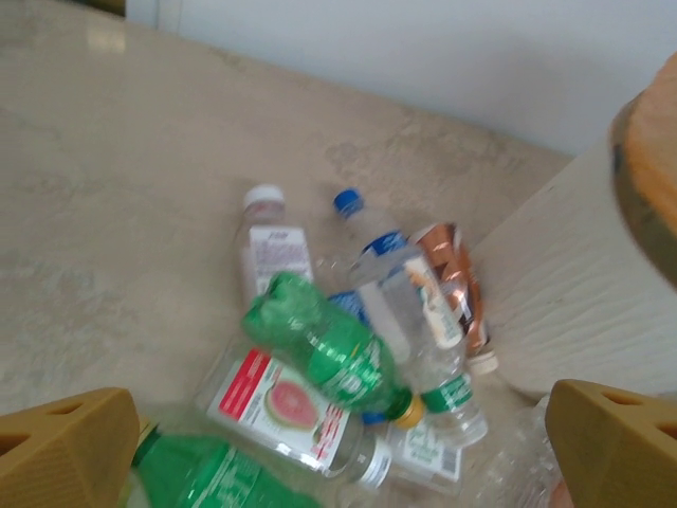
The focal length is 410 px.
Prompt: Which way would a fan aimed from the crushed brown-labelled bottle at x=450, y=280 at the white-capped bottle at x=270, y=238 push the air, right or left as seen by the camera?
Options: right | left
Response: left

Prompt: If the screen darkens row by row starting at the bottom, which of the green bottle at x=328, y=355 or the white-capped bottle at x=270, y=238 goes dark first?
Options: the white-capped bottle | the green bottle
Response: the green bottle

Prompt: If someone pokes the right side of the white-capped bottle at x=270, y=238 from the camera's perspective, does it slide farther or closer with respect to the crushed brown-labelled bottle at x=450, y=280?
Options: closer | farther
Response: farther

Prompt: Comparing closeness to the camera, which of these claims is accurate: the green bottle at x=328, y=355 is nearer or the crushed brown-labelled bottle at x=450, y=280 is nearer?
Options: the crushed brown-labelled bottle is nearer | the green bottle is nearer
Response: the green bottle is nearer

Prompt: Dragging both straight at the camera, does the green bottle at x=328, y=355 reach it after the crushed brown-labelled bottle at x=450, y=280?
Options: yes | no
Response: no

